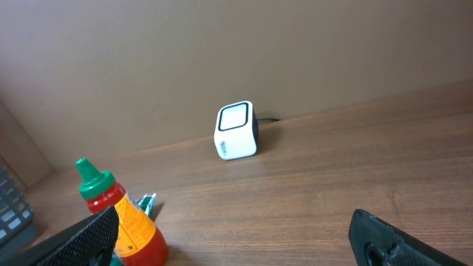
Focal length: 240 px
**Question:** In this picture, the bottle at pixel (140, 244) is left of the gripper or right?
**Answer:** left

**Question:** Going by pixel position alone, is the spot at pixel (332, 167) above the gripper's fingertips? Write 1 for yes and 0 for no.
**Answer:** 1

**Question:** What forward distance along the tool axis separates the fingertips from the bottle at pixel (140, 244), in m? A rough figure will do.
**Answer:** 0.15 meters

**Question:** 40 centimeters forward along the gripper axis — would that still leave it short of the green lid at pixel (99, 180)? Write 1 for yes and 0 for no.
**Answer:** 0

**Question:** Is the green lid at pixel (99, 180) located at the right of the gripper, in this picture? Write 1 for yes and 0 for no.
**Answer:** 0

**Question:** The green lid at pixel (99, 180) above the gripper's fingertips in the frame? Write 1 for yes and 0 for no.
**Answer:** 1

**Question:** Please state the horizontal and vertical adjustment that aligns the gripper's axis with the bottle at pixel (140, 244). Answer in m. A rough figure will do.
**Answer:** left by 0.12 meters; down by 0.19 meters

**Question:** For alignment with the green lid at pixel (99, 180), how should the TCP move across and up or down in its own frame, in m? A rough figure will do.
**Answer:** left by 0.16 meters; down by 0.10 meters

